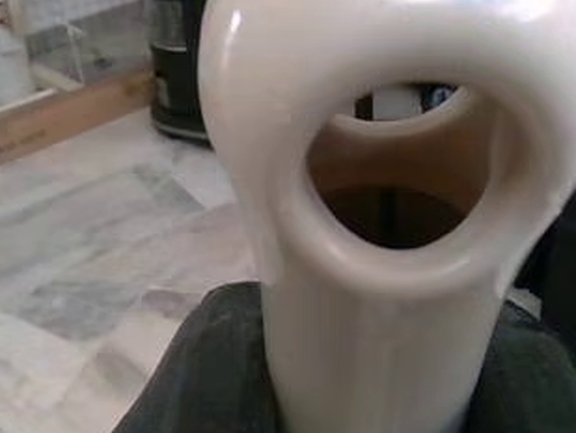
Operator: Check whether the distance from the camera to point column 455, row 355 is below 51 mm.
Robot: No
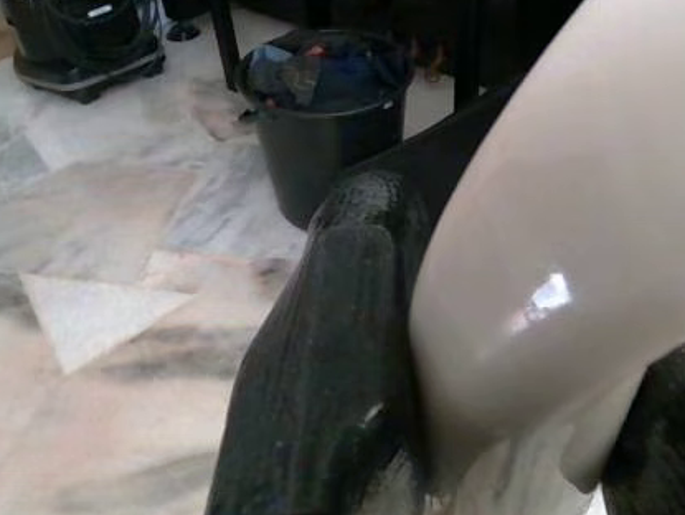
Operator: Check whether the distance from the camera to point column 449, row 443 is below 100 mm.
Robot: Yes
